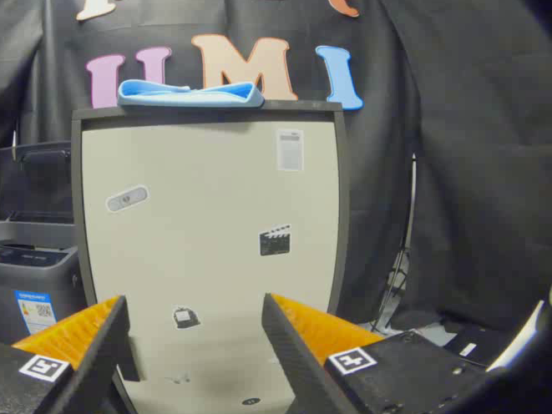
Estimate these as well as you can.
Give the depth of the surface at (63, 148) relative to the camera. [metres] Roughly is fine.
0.48 metres
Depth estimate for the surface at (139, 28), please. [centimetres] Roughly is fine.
62 centimetres
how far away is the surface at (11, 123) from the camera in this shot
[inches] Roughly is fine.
20 inches
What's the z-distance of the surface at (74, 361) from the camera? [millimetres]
65 millimetres
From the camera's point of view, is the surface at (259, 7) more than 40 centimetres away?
yep
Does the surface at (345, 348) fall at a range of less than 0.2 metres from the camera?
yep
